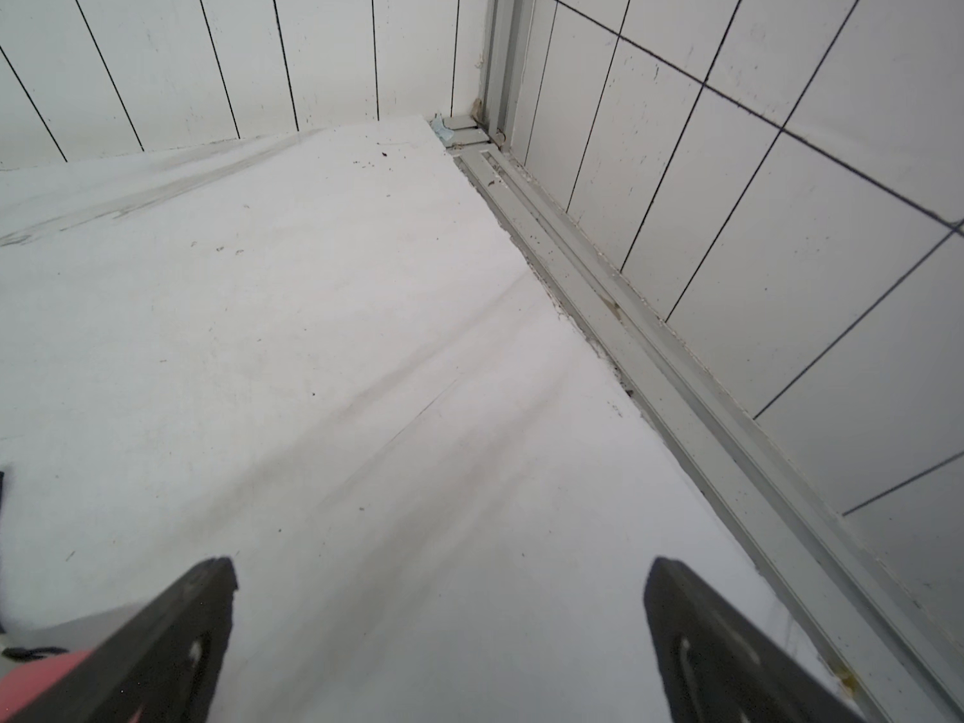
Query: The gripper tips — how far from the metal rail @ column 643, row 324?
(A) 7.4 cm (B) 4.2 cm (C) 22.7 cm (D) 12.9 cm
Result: C
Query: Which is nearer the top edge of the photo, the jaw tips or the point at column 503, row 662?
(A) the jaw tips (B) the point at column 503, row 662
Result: A
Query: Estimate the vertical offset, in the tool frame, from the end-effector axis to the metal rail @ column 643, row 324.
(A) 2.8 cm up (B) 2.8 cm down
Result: B
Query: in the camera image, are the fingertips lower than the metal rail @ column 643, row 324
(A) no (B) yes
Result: B
